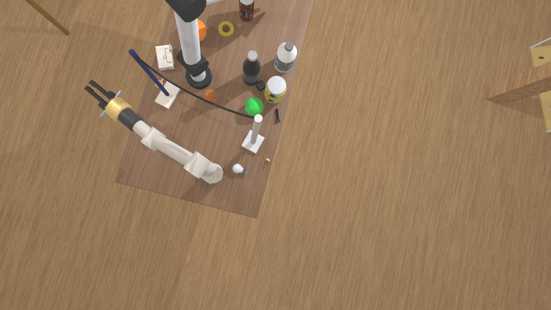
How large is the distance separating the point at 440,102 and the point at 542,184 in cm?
84.9

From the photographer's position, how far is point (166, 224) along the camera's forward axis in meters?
1.902

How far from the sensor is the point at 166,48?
1228 mm

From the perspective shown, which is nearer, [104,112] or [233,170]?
[104,112]

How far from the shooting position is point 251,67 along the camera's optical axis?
110.5 cm

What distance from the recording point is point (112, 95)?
1079 millimetres

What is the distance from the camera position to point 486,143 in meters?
2.135

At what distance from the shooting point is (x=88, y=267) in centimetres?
184.2

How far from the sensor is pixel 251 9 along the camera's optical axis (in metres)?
1.207

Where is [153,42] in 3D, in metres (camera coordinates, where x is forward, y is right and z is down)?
(1.987, -0.726, -0.671)

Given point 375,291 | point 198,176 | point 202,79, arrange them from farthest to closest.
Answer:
point 375,291
point 202,79
point 198,176

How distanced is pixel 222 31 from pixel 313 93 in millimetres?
907

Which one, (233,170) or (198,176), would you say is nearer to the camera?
(198,176)

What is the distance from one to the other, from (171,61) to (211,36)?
7.21 inches

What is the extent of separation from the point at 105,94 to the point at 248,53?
19.13 inches

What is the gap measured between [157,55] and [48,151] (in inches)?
44.04

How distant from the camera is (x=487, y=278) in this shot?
205.7cm

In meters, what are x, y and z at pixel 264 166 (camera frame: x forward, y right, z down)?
(1.242, -0.040, 0.042)

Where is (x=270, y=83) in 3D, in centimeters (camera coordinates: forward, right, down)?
(115.9, -1.8, -24.6)

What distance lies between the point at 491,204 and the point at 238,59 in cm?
184.1

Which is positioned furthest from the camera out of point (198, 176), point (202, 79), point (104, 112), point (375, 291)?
point (375, 291)

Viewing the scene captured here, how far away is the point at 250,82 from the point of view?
4.019 ft

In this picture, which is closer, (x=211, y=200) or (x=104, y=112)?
(x=104, y=112)
